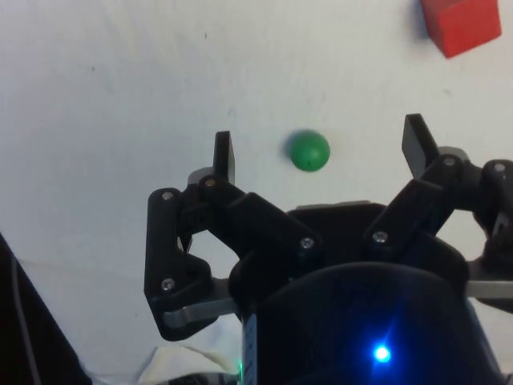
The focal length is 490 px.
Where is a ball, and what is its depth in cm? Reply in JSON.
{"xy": [309, 151], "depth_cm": 50.7}
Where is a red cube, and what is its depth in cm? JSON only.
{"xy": [462, 24], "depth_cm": 41.5}
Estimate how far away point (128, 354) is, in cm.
80.9
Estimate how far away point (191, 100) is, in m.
0.498
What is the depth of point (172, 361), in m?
0.818
